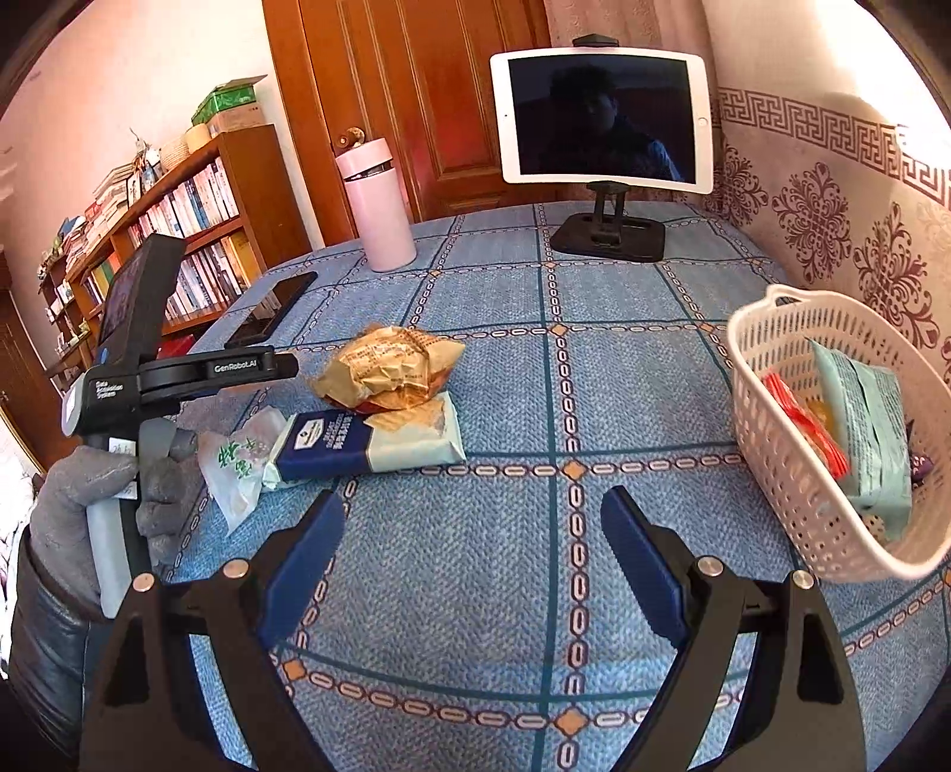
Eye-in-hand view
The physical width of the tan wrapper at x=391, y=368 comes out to 2.0 in.
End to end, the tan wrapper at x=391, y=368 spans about 3.1 in.
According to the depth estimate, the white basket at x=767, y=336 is 6.1 in from the camera.
